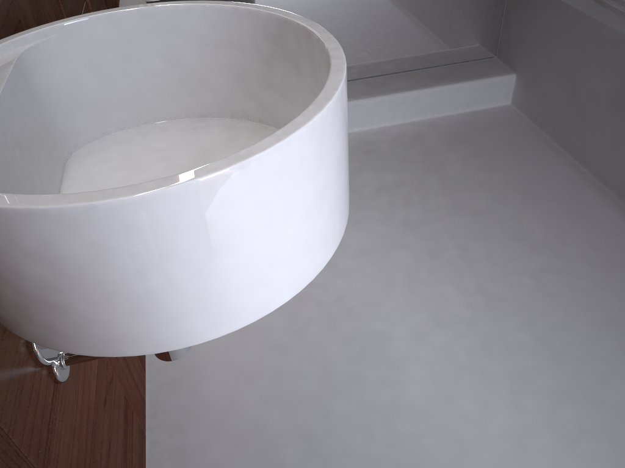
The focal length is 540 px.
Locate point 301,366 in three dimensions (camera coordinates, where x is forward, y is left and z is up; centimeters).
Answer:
(129, 3, -32)

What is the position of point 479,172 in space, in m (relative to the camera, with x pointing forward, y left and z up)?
(1.84, -0.57, 0.21)

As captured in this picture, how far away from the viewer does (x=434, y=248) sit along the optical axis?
1.56 metres

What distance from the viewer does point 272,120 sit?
72 centimetres

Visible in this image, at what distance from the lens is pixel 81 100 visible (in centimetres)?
69

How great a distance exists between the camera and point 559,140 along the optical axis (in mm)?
1915

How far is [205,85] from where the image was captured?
2.39 ft

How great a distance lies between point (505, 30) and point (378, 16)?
1.72ft

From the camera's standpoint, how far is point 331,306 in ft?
4.67

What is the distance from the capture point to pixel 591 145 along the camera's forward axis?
69.2 inches

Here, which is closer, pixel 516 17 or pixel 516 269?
pixel 516 269

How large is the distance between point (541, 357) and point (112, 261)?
1.14 m

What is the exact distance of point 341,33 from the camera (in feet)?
6.56

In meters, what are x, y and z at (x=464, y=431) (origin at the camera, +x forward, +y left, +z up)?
(1.14, -0.32, -0.42)

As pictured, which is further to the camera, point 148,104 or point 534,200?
point 534,200

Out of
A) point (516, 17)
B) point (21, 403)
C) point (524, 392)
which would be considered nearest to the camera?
point (21, 403)

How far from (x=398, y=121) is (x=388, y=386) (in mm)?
1189

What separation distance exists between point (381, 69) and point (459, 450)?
4.91 ft

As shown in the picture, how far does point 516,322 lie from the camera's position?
135 centimetres

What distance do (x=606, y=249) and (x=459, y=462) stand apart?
0.80 meters

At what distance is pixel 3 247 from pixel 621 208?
5.64ft

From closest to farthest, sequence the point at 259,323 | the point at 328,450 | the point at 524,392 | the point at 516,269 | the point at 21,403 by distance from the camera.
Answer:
the point at 21,403 → the point at 328,450 → the point at 524,392 → the point at 259,323 → the point at 516,269
